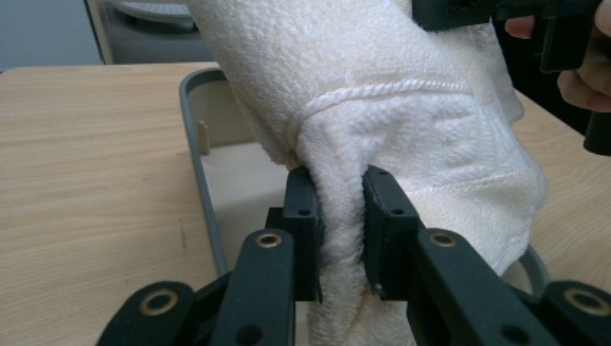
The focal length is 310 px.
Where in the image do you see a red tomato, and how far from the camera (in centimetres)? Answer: red tomato not visible
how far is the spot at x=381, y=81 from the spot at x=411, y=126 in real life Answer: 2.0 cm
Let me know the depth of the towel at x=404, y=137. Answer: 11.2 cm
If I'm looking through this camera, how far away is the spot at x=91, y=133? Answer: 31.4 cm
